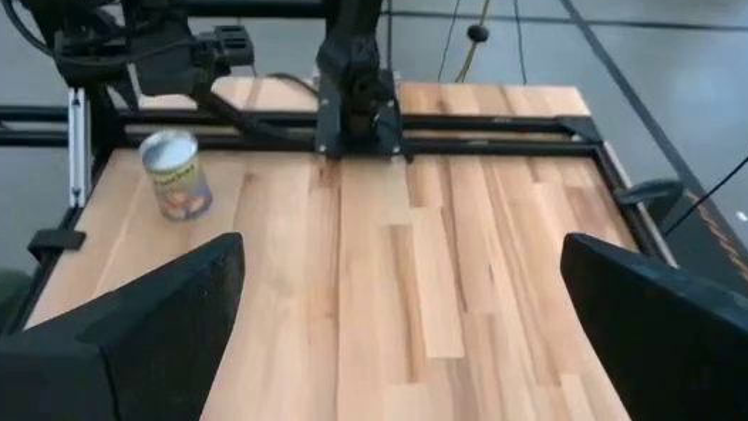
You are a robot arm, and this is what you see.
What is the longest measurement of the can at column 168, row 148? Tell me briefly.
Judging from the image, the can at column 168, row 148 is about 11.7 cm long.
